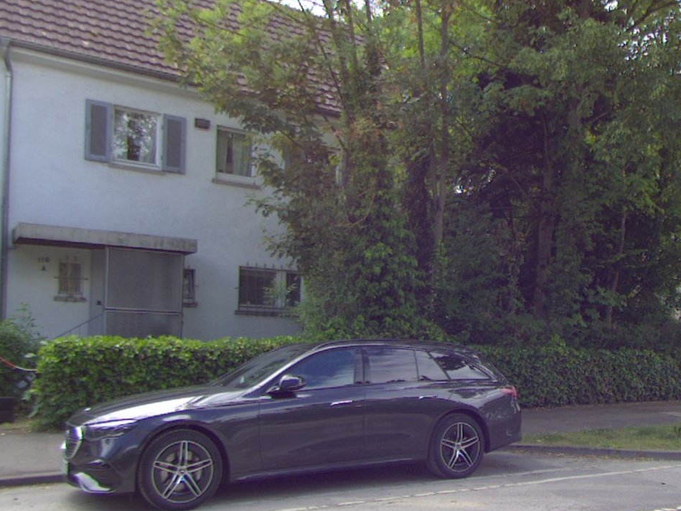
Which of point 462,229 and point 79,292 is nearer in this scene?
point 462,229

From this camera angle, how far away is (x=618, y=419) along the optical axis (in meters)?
11.6

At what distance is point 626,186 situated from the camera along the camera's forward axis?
1566 centimetres

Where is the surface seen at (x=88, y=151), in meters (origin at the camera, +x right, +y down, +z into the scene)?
(-5.02, -1.99, 15.75)

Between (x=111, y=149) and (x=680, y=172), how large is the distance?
11.5 meters

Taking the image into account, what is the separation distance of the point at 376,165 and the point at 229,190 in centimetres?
563

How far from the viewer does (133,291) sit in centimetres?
1500

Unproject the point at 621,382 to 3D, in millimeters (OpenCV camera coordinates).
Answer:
(6008, 2564, 14482)

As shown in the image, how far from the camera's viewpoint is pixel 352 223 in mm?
12922

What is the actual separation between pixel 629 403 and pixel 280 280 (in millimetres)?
8549

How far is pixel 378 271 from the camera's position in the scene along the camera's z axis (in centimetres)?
1249

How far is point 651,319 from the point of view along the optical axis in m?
16.5

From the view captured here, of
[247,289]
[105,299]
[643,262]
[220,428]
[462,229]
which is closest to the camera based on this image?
[220,428]

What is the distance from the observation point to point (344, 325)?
12.0 metres

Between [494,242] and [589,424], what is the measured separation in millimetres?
4249

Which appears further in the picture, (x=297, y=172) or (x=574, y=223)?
(x=574, y=223)

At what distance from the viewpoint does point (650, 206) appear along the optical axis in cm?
1665

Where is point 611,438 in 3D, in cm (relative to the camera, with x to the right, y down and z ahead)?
(372, 238, 924)

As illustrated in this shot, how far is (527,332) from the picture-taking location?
1351 centimetres

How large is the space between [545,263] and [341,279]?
4784 mm

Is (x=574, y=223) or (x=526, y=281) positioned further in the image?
(x=526, y=281)

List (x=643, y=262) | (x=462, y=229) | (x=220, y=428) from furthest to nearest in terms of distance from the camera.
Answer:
(x=643, y=262), (x=462, y=229), (x=220, y=428)

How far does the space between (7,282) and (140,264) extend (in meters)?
2.41
